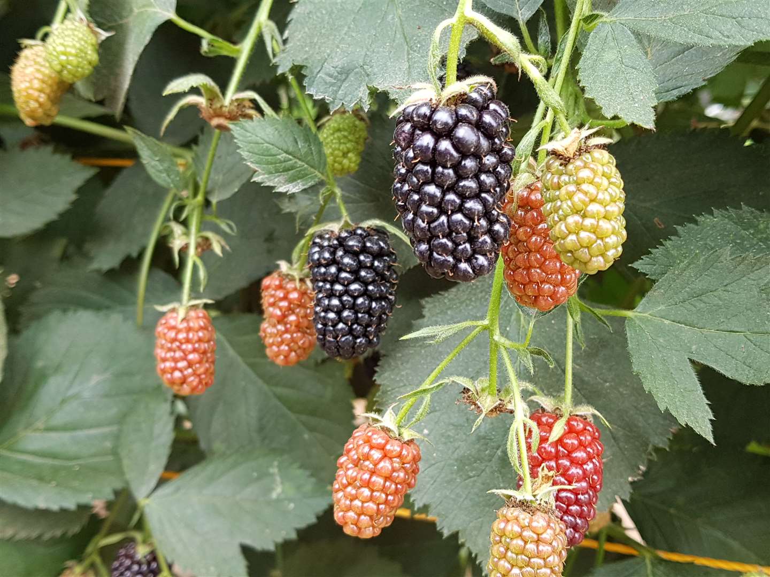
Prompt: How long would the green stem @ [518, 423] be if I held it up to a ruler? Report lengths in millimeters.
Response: 28 mm

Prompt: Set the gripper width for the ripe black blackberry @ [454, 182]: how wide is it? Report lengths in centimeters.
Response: 2.0 cm

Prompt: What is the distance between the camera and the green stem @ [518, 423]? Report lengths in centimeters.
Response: 16.5 cm

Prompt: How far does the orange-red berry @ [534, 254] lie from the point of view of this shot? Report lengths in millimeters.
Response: 159 mm

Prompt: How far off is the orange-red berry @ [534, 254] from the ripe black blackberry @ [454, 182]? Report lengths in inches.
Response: 0.9 in

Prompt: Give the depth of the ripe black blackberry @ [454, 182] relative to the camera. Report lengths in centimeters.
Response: 14.8 cm

